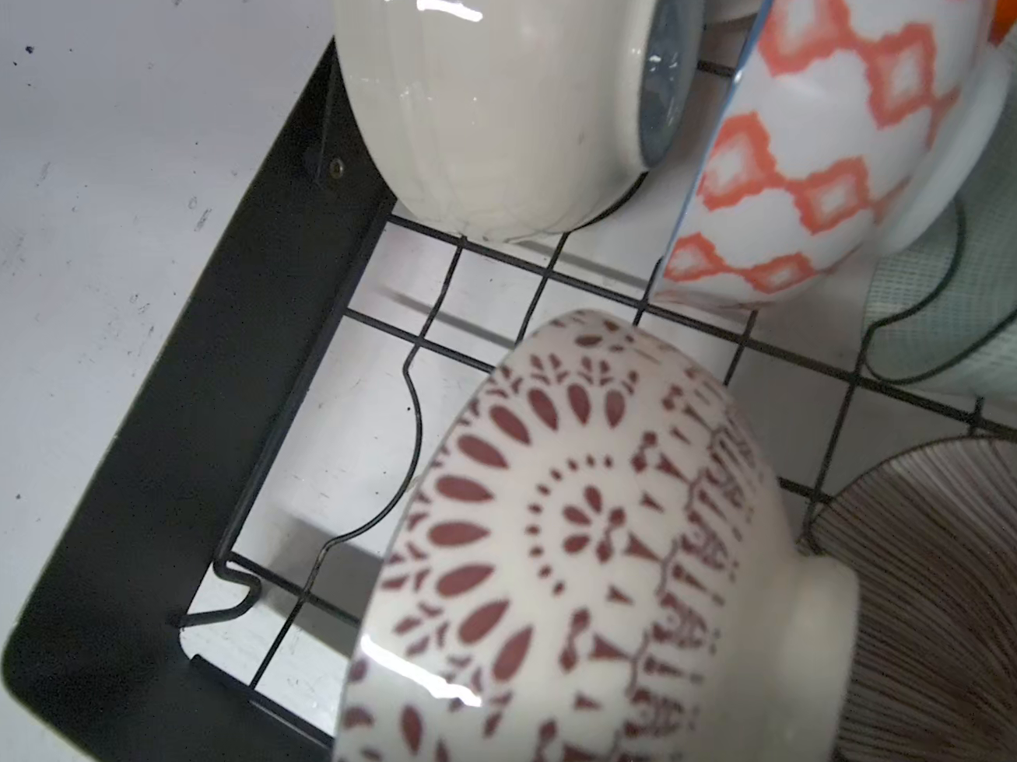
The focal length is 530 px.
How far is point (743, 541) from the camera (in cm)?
7.4
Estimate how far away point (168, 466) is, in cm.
15.2
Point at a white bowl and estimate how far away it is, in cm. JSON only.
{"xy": [513, 84], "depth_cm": 12.0}
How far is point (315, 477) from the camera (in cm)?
20.2
